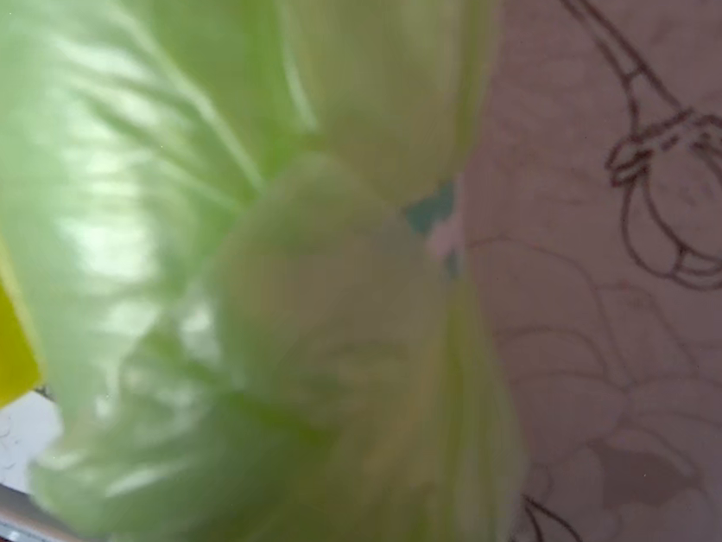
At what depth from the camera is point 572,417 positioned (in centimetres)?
9.4

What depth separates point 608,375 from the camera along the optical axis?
8.9cm

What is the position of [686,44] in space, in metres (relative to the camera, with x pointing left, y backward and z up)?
(-0.036, -0.066, 0.024)

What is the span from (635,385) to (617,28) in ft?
0.154

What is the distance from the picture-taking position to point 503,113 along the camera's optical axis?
0.076 m

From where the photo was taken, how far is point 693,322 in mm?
81

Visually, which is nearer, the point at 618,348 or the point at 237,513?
the point at 237,513

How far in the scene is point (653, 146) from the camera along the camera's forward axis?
72 millimetres

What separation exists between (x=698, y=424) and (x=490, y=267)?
3.4 centimetres

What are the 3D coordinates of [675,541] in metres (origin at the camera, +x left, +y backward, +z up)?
(-0.047, -0.099, -0.037)

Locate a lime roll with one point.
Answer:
[179,79]

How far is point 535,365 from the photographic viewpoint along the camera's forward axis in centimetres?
9.2

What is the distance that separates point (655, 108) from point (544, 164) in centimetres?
1.4

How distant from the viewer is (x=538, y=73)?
72 mm

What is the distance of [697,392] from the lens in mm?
86

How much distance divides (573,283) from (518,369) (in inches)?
0.64

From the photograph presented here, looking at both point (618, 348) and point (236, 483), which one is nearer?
point (236, 483)
